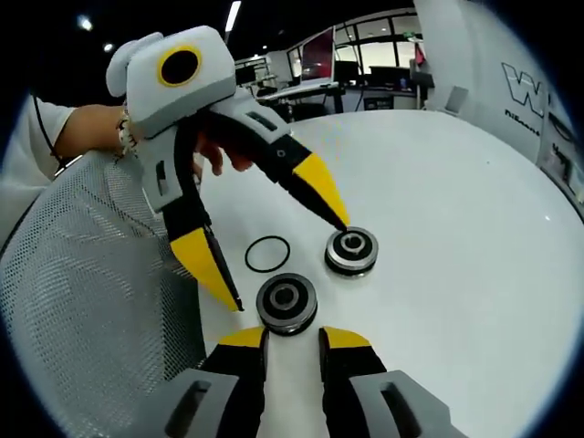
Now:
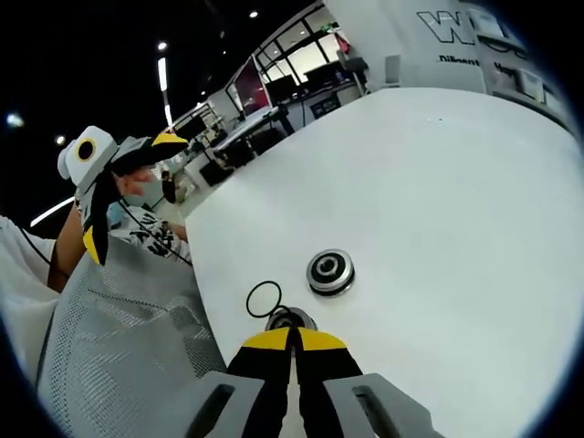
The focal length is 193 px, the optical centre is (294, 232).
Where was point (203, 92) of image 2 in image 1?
[264, 46]
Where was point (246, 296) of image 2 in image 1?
[249, 244]
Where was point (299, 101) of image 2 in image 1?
[357, 89]
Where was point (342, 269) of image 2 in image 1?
[367, 253]
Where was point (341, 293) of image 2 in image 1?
[357, 276]
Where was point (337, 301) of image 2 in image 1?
[349, 283]
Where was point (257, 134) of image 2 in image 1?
[303, 103]
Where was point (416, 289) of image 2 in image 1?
[429, 302]
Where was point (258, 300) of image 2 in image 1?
[261, 253]
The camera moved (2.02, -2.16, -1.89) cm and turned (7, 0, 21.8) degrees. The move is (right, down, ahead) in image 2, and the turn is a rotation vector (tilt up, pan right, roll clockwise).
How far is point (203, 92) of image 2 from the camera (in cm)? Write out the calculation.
In image 1: (264, 46)
Lens distortion: too large to triangulate
Depth by eye ≈ 359.5 cm
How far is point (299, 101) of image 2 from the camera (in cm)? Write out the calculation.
In image 1: (357, 89)
Lens distortion: too large to triangulate
Depth by eye ≈ 173.9 cm
